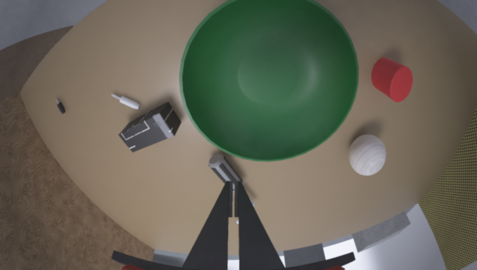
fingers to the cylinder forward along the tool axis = 7.5 cm
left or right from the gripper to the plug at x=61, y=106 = Left
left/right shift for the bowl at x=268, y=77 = Right 3.9 cm
